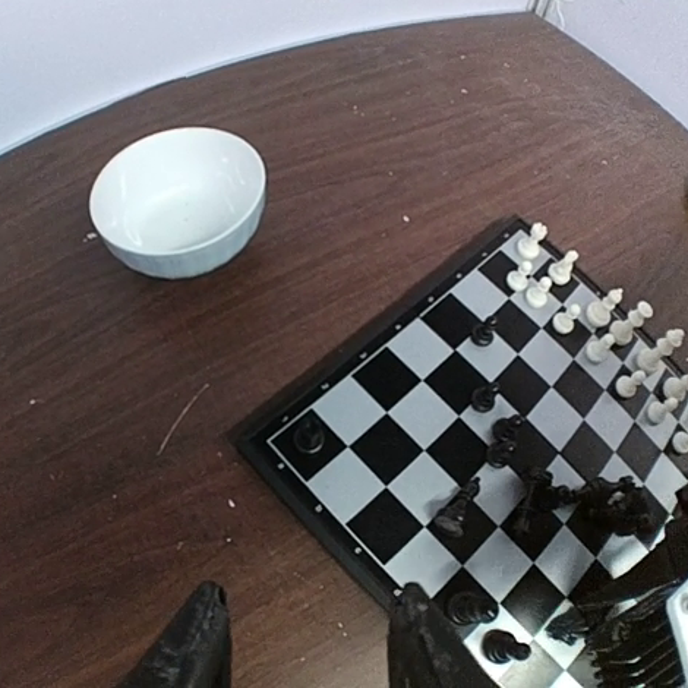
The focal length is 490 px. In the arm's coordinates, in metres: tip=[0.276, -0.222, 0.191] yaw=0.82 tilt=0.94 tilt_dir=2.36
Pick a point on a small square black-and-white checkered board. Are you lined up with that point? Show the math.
Small square black-and-white checkered board: pixel (406, 435)
Spot straight below the gripper: (297, 606)
Gap right in the picture ≈ 0.062 m
Gap up in the picture ≈ 0.096 m
Picture right, in the arm's axes = (cos(yaw), sin(yaw)) = (cos(0.82), sin(0.82)) = (0.682, 0.731)
Picture up, in the arm's axes = (-sin(yaw), cos(yaw)) = (-0.731, 0.682)
Move = gap right · picture right + gap up · picture up = 0.062 · (0.682, 0.731) + 0.096 · (-0.731, 0.682) = (-0.028, 0.111) m
Goal = tip + move = (0.276, -0.222) + (-0.028, 0.111) = (0.248, -0.111) m
Length of the move = √((-0.028)² + 0.111²) = 0.114 m
Lined up (within 0.02 m)? 0.114 ≥ 0.02, so no
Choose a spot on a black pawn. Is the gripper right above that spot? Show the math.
Black pawn: pixel (501, 647)
Spot straight below the gripper: (297, 606)
Gap right in the picture ≈ 0.109 m
Gap up in the picture ≈ -0.031 m
Picture right, in the arm's axes = (cos(yaw), sin(yaw)) = (cos(0.82), sin(0.82)) = (0.682, 0.731)
Picture up, in the arm's axes = (-sin(yaw), cos(yaw)) = (-0.731, 0.682)
Move = gap right · picture right + gap up · picture up = 0.109 · (0.682, 0.731) + (-0.031) · (-0.731, 0.682) = (0.097, 0.059) m
Goal = tip + move = (0.276, -0.222) + (0.097, 0.059) = (0.373, -0.163) m
Length of the move = √(0.097² + 0.059²) = 0.114 m
Lined up (within 0.02 m)? 0.114 ≥ 0.02, so no
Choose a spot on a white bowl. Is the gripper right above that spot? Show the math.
White bowl: pixel (179, 198)
Spot straight below the gripper: (297, 606)
Gap right in the picture ≈ -0.092 m
Gap up in the picture ≈ 0.271 m
Picture right, in the arm's axes = (cos(yaw), sin(yaw)) = (cos(0.82), sin(0.82)) = (0.682, 0.731)
Picture up, in the arm's axes = (-sin(yaw), cos(yaw)) = (-0.731, 0.682)
Move = gap right · picture right + gap up · picture up = -0.092 · (0.682, 0.731) + 0.271 · (-0.731, 0.682) = (-0.261, 0.118) m
Goal = tip + move = (0.276, -0.222) + (-0.261, 0.118) = (0.015, -0.104) m
Length of the move = √((-0.261)² + 0.118²) = 0.286 m
Lined up (within 0.02 m)? 0.286 ≥ 0.02, so no
